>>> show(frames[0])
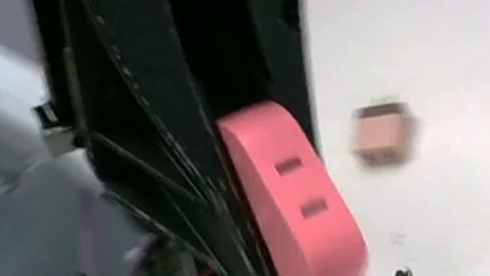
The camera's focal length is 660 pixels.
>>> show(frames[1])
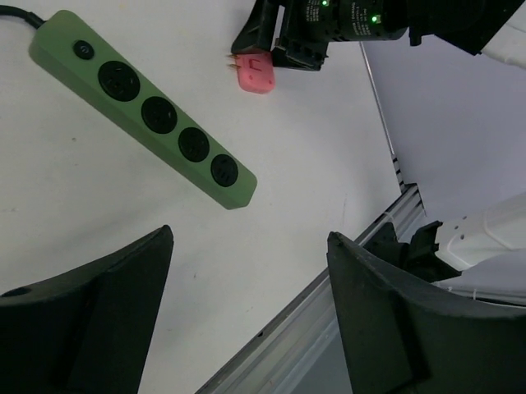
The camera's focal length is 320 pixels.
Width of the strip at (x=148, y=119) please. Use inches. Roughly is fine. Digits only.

2

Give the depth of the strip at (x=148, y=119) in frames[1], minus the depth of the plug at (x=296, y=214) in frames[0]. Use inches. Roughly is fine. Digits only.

5

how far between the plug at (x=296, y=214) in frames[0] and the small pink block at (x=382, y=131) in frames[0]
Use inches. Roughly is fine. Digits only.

16

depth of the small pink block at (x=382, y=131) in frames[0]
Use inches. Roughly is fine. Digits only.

22

